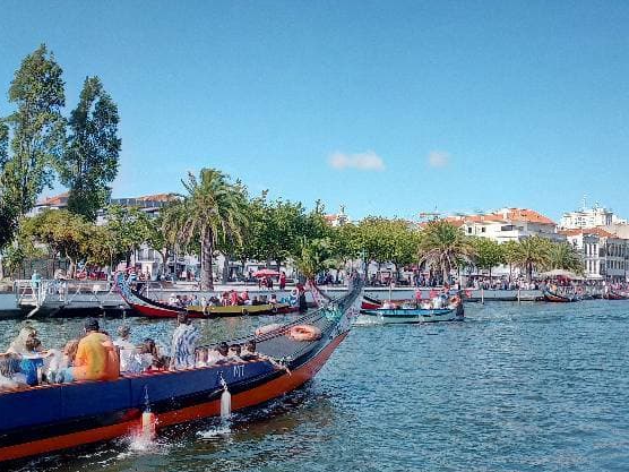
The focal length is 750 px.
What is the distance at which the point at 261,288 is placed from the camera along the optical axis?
6672 centimetres

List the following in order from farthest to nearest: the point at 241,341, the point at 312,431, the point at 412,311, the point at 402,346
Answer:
the point at 412,311 > the point at 402,346 > the point at 241,341 > the point at 312,431

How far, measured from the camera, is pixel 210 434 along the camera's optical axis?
14.8 meters

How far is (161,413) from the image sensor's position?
1441 cm

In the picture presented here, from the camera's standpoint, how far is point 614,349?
31813 mm

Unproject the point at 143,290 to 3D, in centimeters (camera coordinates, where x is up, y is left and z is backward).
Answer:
(-422, 1320, -5853)

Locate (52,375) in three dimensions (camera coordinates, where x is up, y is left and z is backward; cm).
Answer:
(-234, 439, -1278)

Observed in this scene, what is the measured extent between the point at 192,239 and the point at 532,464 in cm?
5807

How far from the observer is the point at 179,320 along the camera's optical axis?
634 inches

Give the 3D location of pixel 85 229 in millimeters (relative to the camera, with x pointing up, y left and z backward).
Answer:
(495, 17347, -57870)

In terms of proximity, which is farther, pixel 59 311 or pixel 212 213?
pixel 212 213

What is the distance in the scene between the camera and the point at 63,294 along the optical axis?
1980 inches

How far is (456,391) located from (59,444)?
35.7ft

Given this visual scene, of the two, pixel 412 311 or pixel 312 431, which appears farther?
pixel 412 311

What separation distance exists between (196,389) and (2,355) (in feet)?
12.0

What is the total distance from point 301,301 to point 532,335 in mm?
24633

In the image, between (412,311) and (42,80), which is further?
(42,80)

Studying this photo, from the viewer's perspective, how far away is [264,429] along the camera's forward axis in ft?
50.3

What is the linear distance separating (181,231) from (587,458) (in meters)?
50.1

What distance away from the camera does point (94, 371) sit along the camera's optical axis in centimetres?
1322

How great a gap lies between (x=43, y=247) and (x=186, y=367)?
4837cm

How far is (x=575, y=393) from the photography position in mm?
19452

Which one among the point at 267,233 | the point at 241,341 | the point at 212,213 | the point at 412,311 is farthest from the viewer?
the point at 267,233
